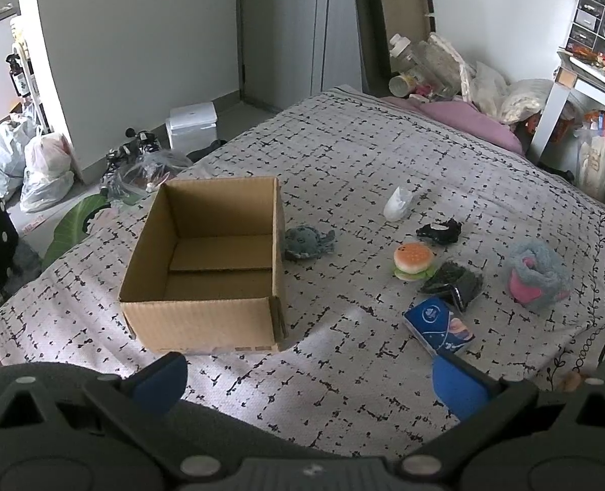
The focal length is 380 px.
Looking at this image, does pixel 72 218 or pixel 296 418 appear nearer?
pixel 296 418

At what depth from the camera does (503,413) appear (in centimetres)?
7.0

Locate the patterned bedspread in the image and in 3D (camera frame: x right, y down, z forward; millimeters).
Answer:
[366,154], at (117, -167, 674)

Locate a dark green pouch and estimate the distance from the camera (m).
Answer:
(455,281), 0.423 m

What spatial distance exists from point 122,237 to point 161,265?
0.392ft

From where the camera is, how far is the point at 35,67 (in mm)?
1076

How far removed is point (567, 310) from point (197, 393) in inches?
19.23

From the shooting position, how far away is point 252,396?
1.170ft

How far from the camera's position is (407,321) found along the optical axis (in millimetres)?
402

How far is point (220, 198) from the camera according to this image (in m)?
0.48

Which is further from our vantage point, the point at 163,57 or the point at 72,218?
the point at 163,57

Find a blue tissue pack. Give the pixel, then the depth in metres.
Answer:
(438, 325), 0.388 metres

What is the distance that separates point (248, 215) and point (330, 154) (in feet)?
0.81

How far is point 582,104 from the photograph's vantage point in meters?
0.88

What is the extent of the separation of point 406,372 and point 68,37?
4.710 ft

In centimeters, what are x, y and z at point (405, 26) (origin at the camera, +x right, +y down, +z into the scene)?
(30.6, -66.5, 97.2)

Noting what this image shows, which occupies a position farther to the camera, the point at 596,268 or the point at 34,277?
the point at 34,277

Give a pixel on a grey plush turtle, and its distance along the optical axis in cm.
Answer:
(308, 240), 50.2 cm

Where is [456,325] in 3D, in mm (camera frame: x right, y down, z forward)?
(171, 87, 388)

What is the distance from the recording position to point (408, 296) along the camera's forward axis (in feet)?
1.46

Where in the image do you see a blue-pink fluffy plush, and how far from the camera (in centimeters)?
(537, 273), 39.1 centimeters

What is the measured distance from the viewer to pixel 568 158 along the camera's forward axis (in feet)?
3.27

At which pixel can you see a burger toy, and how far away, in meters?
(413, 261), 0.437 meters
